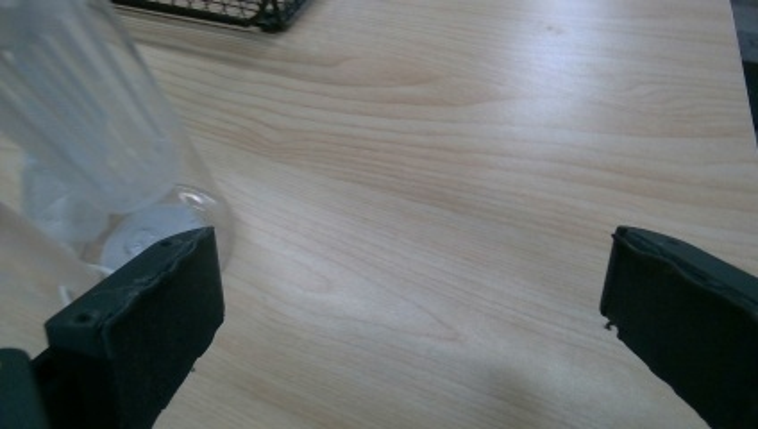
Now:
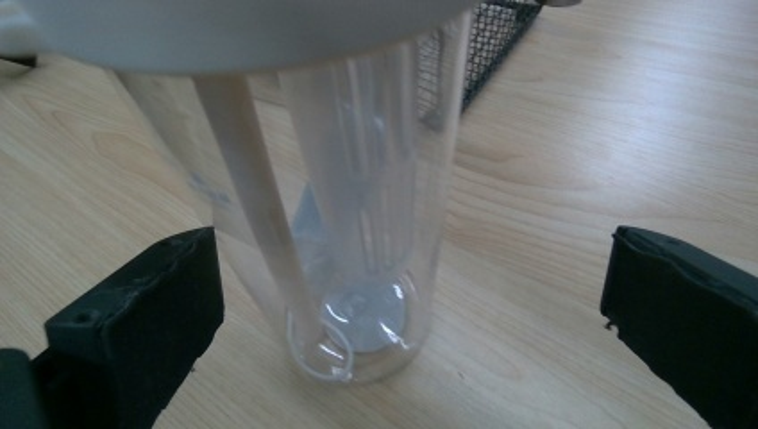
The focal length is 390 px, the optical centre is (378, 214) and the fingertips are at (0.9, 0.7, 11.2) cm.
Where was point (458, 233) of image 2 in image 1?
[277, 147]
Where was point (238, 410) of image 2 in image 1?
out of view
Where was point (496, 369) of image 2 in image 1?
[304, 284]
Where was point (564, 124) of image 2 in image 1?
[423, 22]
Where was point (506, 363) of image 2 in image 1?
[316, 276]
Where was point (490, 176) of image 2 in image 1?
[318, 82]
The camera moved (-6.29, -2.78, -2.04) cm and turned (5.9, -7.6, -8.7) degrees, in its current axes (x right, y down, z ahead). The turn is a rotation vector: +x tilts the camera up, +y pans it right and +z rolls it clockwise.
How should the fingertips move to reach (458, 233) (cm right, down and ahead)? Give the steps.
Same point in image 1: (277, 147)
Lens distortion: small
With the camera's turn undone = (277, 147) rotated by (-5.9, 7.6, 8.7) degrees = (339, 179)
Disparity in x = 339 - 458 = -119 px
Pixels from centre = 339 - 378 = -39 px
Depth = (focal length * move right - pixels from centre * move ahead) / disparity = (390 * (-6.29) - (-39) * (-2.04)) / (-119) = (-2453.1 - 79.56) / (-119) = -2532.66 / (-119) = 21.3 cm
Right of the camera = (x - centre x) * depth / focal length = (458 - 378) * 21.3 / 390 = 4.4 cm
Down from the camera = (y - centre y) * depth / focal length = (233 - 214) * 21.3 / 390 = 1.0 cm
From the fingertips = (right, down, depth) - fingertips = (4.4, 1.0, 21.3) - (0.9, 0.7, 11.2) = (3.5, 0.3, 10.1) cm
Between the fingers? no
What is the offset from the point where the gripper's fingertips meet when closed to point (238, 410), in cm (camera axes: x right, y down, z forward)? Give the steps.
Same point in image 1: out of view, so can't triangulate
Depth by eye: about 15.9 cm
Right of the camera = (x - centre x) * depth / focal length = (238 - 378) * 15.9 / 390 = -5.7 cm
Down from the camera = (y - centre y) * depth / focal length = (410 - 214) * 15.9 / 390 = 8.0 cm
From the fingertips = (right, down, depth) - fingertips = (-5.7, 8.0, 15.9) - (0.9, 0.7, 11.2) = (-6.6, 7.3, 4.7) cm
Between the fingers? no
